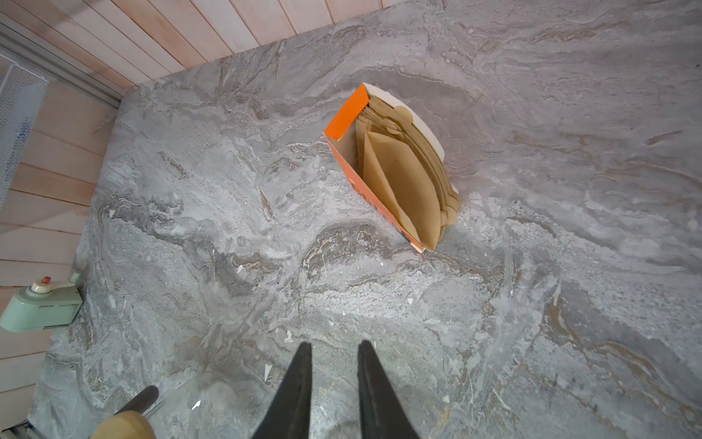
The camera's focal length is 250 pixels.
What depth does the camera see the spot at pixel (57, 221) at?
58.0cm from the camera.
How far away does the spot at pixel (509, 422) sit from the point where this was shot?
The camera is 21.0cm from the spot at pixel (509, 422).
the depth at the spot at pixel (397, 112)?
20.3cm from the camera.
